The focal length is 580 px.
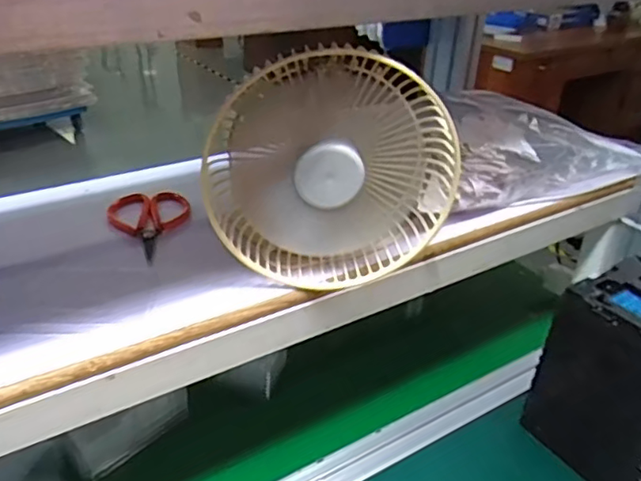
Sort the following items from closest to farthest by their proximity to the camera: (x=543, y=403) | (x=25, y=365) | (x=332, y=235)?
(x=25, y=365)
(x=332, y=235)
(x=543, y=403)

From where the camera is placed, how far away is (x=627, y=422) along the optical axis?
1.823 feet

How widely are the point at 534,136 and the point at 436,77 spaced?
37.8cm

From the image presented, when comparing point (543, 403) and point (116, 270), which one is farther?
point (543, 403)

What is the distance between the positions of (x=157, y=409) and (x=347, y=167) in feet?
1.204

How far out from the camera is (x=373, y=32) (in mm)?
933

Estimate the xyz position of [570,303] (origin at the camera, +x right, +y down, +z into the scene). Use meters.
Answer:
(0.246, 0.061, 0.589)

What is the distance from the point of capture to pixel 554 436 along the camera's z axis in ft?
2.097

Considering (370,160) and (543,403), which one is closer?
(370,160)

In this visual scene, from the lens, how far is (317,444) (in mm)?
871

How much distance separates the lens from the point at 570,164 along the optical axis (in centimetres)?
67.1

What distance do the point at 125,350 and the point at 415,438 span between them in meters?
0.362

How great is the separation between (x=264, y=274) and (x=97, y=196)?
244mm

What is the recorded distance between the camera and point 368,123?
474 millimetres

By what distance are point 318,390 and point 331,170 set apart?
20.86 inches

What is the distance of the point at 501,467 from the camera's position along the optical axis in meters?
0.617

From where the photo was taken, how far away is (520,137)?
61.8 centimetres

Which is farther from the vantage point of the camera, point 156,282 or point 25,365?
point 156,282

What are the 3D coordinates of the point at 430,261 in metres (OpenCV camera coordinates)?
(0.108, 0.020, 0.582)

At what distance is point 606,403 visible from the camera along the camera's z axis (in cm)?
57.2

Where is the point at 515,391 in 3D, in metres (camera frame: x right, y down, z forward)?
(0.214, 0.166, 0.658)

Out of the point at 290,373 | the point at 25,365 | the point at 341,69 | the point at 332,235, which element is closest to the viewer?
the point at 25,365

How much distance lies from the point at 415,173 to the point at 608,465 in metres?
0.350
